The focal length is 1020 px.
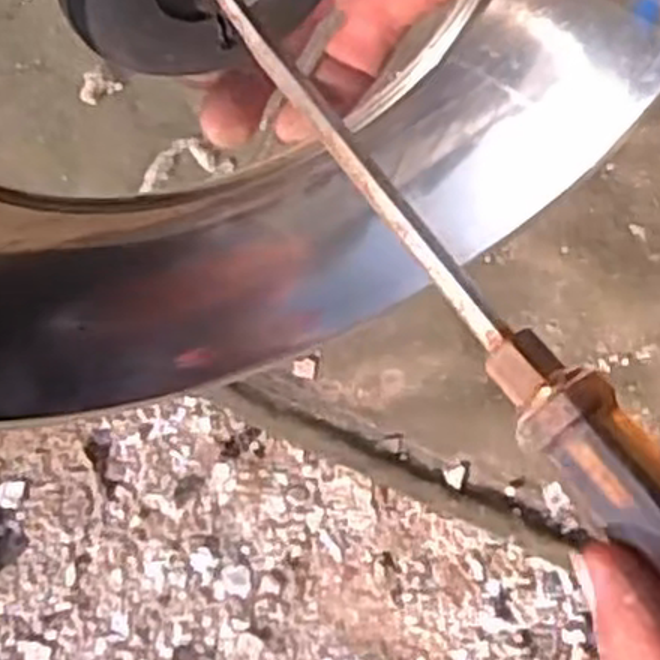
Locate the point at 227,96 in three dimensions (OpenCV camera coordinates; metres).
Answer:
(-0.031, -0.070, 0.301)

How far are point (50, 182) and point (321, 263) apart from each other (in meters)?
0.317

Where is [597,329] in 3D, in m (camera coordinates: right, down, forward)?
(0.149, -0.001, 0.560)

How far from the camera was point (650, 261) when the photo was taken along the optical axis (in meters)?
0.556

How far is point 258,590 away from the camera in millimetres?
579

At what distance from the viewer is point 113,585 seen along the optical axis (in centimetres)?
58.7

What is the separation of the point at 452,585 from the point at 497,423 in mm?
89

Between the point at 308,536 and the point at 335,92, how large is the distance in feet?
1.054

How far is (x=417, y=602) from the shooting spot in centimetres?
57.2

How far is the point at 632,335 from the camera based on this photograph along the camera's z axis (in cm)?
55.8

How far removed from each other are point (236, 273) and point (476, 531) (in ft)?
1.027

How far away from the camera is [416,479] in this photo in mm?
575

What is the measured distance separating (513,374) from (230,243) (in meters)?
0.117

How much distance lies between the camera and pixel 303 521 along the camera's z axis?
581 millimetres

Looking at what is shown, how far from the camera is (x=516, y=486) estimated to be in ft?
1.862

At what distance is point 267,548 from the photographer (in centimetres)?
58.1

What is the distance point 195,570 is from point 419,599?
12.1 cm

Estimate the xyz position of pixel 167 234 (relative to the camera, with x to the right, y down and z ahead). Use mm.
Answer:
(-45, -27, 290)
